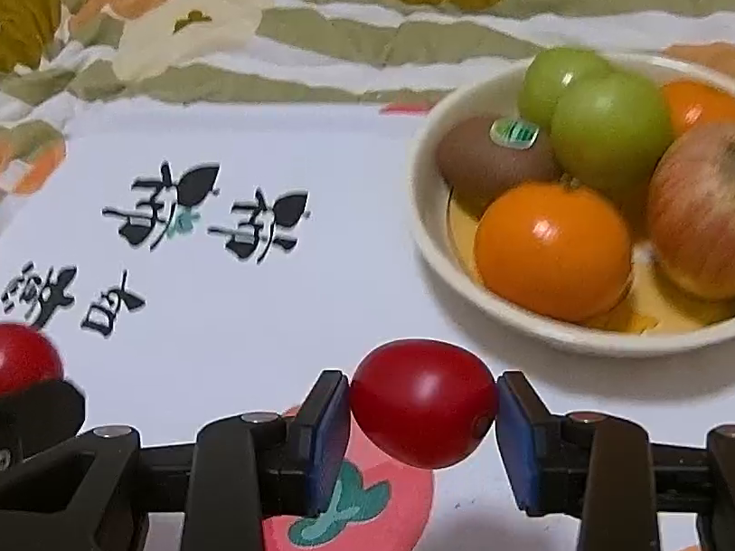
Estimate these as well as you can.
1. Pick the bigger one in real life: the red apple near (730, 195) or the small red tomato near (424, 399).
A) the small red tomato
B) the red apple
B) the red apple
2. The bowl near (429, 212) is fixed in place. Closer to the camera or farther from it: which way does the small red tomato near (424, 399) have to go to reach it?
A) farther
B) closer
A) farther
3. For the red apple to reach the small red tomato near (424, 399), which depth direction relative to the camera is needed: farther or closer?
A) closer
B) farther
A) closer
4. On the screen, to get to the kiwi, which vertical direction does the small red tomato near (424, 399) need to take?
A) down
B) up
B) up
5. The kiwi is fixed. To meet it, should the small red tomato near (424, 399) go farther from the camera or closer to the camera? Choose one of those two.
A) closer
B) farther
B) farther
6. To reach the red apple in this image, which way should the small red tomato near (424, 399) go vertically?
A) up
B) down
A) up
